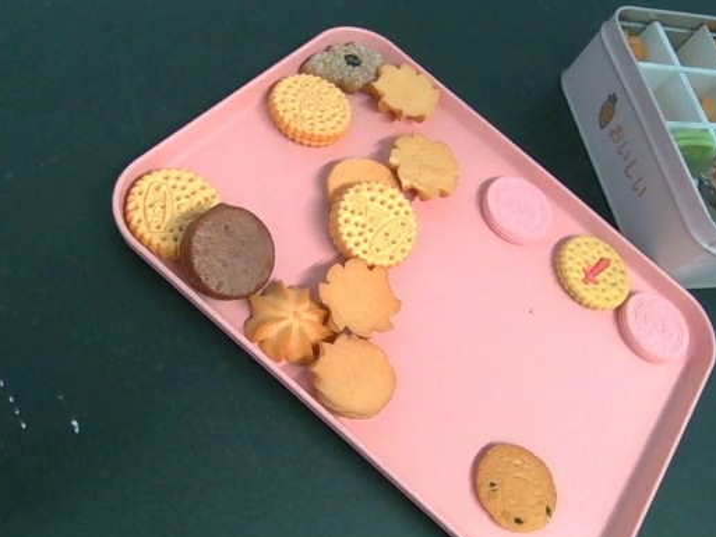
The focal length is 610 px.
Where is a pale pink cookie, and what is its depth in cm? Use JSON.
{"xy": [518, 204], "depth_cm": 36.3}
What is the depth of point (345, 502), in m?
0.27
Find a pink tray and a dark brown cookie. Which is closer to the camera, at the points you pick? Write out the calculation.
Pink tray: pixel (522, 374), depth ~ 32.5 cm
Dark brown cookie: pixel (226, 244), depth ~ 27.9 cm
Depths: 27.9 < 32.5
Closer to the camera: dark brown cookie
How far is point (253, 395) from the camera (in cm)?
28.2
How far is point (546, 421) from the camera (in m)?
0.32
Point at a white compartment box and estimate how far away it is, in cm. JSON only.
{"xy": [638, 99], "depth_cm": 37.5}
